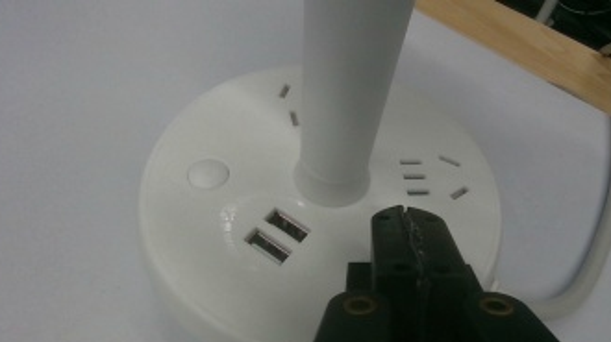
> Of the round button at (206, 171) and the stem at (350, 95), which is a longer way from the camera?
The round button
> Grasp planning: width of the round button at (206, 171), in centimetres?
1.2 centimetres
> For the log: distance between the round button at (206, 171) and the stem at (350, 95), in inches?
2.4 inches
